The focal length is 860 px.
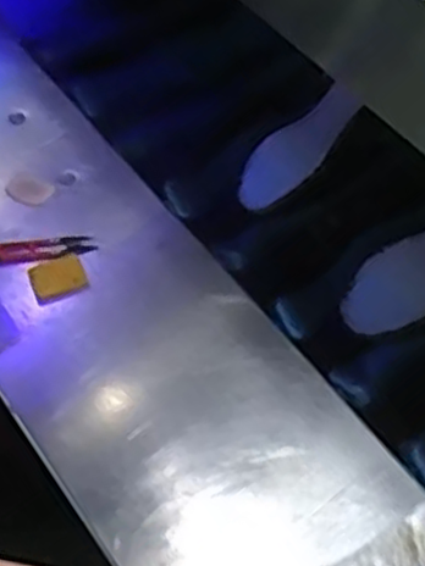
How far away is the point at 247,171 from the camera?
0.97 metres

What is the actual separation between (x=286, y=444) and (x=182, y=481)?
9.4 cm

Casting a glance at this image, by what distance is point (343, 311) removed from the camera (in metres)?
0.89

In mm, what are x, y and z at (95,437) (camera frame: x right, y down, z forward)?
(-100, 132, 757)

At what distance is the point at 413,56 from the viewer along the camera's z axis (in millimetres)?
914

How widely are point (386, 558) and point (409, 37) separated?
71.3 cm

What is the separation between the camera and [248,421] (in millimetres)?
761

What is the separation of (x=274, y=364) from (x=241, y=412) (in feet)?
0.19

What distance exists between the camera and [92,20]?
119.6 centimetres

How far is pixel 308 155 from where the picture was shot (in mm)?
955

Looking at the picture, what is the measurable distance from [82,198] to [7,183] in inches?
3.31

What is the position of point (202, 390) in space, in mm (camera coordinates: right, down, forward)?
(-9, 96, 783)

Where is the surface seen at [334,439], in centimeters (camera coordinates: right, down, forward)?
(10.4, 13.3, 74.6)

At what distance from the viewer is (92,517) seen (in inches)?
28.21

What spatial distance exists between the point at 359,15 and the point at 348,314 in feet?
1.08

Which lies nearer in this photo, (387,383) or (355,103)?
(387,383)

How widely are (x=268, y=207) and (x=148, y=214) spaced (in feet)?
0.46

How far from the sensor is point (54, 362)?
2.618 ft

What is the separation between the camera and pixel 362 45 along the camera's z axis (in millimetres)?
932
